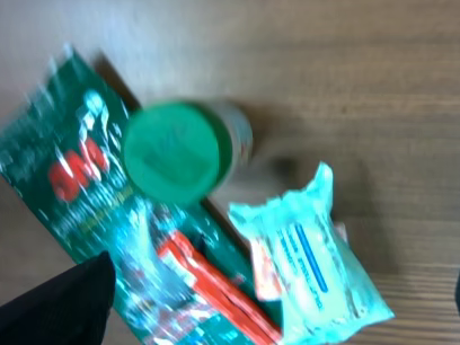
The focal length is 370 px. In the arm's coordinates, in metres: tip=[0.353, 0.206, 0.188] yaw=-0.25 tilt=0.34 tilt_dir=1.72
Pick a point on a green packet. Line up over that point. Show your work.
Green packet: pixel (54, 151)
Where the gripper would land: (318, 166)
Error right in the picture ≈ -0.226 m
Error up in the picture ≈ 0.000 m
Picture right, in the arm's axes = (cos(yaw), sin(yaw)) = (cos(-0.25), sin(-0.25)) = (0.969, -0.247)
Picture up, in the arm's axes = (-sin(yaw), cos(yaw)) = (0.247, 0.969)
Move = error right × picture right + error up × picture up = -0.226 × (0.969, -0.247) + 0.000 × (0.247, 0.969) = (-0.219, 0.056) m
New position = tip + move = (0.353, 0.206) + (-0.219, 0.056) = (0.134, 0.262) m
Distance to move = √((-0.219)² + 0.056²) = 0.226 m
Lined up already (within 0.02 m)? 0.226 ≥ 0.02, so no
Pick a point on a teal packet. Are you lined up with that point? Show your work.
Teal packet: pixel (332, 301)
Where the gripper would land: (318, 166)
Error right in the picture ≈ 0.012 m
Error up in the picture ≈ -0.087 m
Picture right, in the arm's axes = (cos(yaw), sin(yaw)) = (cos(-0.25), sin(-0.25)) = (0.969, -0.247)
Picture up, in the arm's axes = (-sin(yaw), cos(yaw)) = (0.247, 0.969)
Move = error right × picture right + error up × picture up = 0.012 × (0.969, -0.247) + (-0.087) × (0.247, 0.969) = (-0.010, -0.087) m
New position = tip + move = (0.353, 0.206) + (-0.010, -0.087) = (0.343, 0.119) m
Distance to move = √((-0.010)² + (-0.087)²) = 0.088 m
Lined up (within 0.02 m)? 0.088 ≥ 0.02, so no
